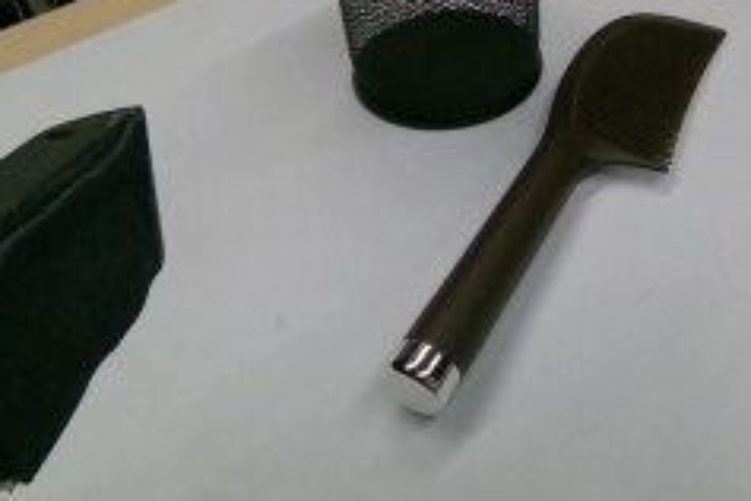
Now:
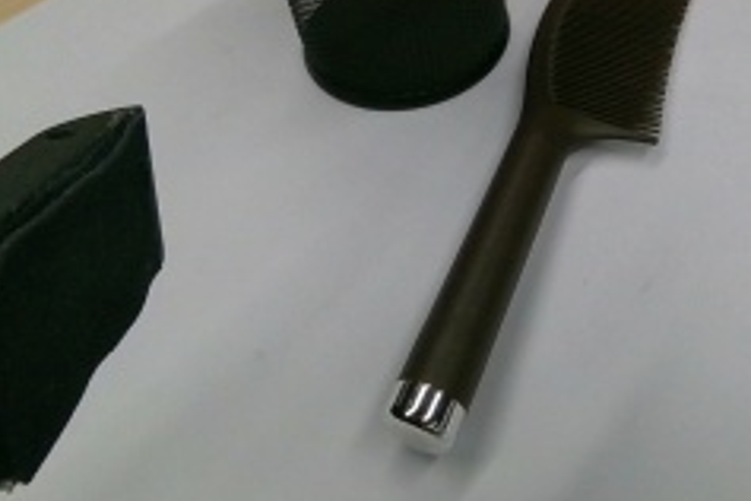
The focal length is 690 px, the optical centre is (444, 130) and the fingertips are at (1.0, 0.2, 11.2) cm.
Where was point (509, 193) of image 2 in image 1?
[523, 198]
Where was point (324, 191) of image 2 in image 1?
[357, 193]
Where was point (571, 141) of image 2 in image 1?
[587, 163]
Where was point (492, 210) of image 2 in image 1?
[505, 212]
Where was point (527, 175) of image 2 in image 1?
[542, 185]
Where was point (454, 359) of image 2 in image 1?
[456, 328]
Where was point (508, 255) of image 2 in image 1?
[516, 249]
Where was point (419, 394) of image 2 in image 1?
[421, 352]
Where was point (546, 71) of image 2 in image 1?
[570, 102]
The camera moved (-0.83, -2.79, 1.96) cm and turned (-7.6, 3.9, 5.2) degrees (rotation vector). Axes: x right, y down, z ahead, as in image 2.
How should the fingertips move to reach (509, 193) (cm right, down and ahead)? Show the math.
In image 1: (523, 198)
Lens distortion: small
With the camera's turn undone = (523, 198) rotated by (7.6, -3.9, -5.2) degrees = (477, 101)
Parallax in y = 101 − 193 = -92 px
Pixels from centre = 101 − 130 = -29 px
Depth = (focal length × move down − pixels from centre × move ahead) ÷ parallax = (690 × (-2.79) − (-29) × 1.96) ÷ (-92) = (-1925.1 − (-56.84)) ÷ (-92) = -1868.26 ÷ (-92) = 20.3 cm
Right of the camera = (x − centre x) × depth ÷ focal length = (509 − 444) × 20.3 ÷ 690 = 1.9 cm
Down from the camera = (y − centre y) × depth ÷ focal length = (193 − 130) × 20.3 ÷ 690 = 1.9 cm
From the fingertips = (right, down, depth) − fingertips = (1.9, 1.9, 20.3) − (1.0, 0.2, 11.2) = (0.9, 1.7, 9.1) cm
Between the fingers? no
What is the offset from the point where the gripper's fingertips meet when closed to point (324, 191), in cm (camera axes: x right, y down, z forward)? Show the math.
In image 1: (357, 193)
Lens distortion: small
With the camera's turn undone = (357, 193) rotated by (7.6, -3.9, -5.2) degrees = (311, 111)
Parallax in y = 111 − 191 = -80 px
Pixels from centre = 111 − 130 = -19 px
Depth = (focal length × move down − pixels from centre × move ahead) ÷ parallax = (690 × (-2.79) − (-19) × 1.96) ÷ (-80) = (-1925.1 − (-37.24)) ÷ (-80) = -1887.86 ÷ (-80) = 23.6 cm
Right of the camera = (x − centre x) × depth ÷ focal length = (324 − 444) × 23.6 ÷ 690 = -4.1 cm
Down from the camera = (y − centre y) × depth ÷ focal length = (191 − 130) × 23.6 ÷ 690 = 2.1 cm
From the fingertips = (right, down, depth) − fingertips = (-4.1, 2.1, 23.6) − (1.0, 0.2, 11.2) = (-5.1, 1.9, 12.4) cm
Between the fingers? no
